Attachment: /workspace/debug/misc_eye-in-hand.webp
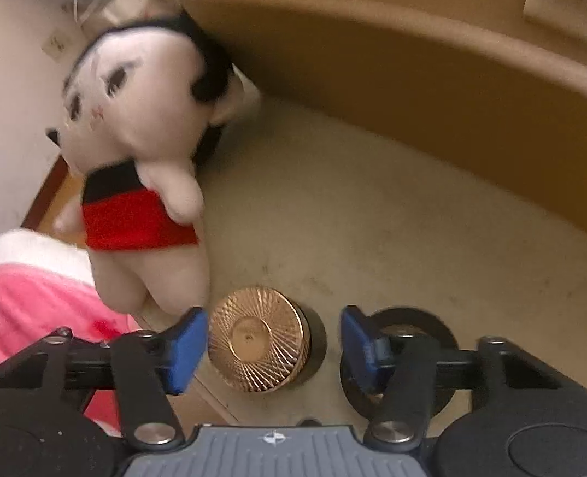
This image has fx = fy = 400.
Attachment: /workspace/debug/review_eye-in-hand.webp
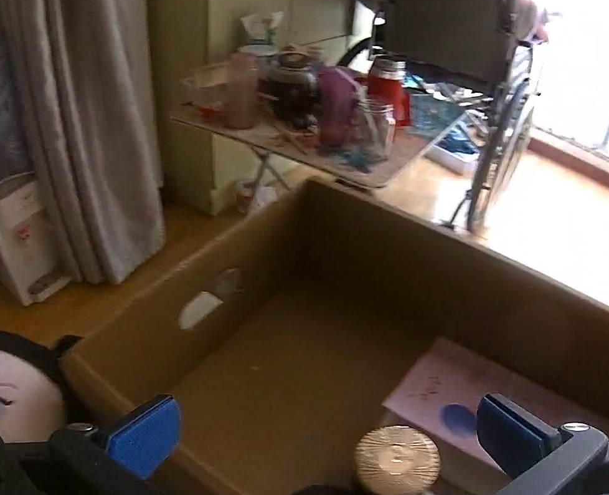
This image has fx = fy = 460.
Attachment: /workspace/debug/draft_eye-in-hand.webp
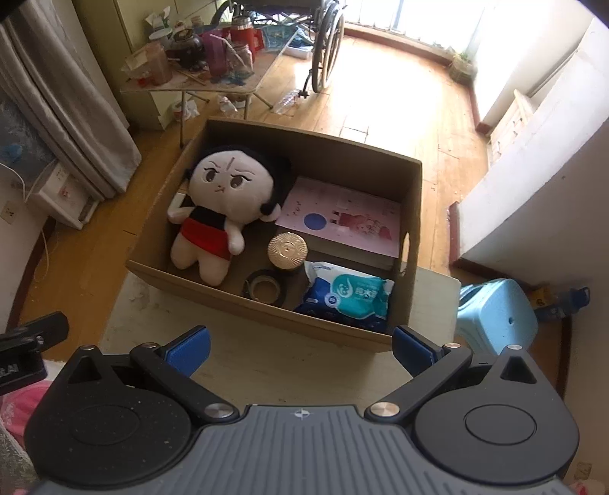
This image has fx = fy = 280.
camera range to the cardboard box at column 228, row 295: 31 cm
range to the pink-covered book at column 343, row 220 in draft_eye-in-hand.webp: 43 cm
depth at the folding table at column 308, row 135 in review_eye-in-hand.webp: 94 cm
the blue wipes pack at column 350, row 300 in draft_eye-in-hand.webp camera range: 37 cm
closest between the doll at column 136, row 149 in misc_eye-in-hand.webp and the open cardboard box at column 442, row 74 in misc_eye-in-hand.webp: the open cardboard box
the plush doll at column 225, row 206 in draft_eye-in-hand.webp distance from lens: 38 cm
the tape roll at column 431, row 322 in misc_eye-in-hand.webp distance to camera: 21 cm
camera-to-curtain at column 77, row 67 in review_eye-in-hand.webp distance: 89 cm
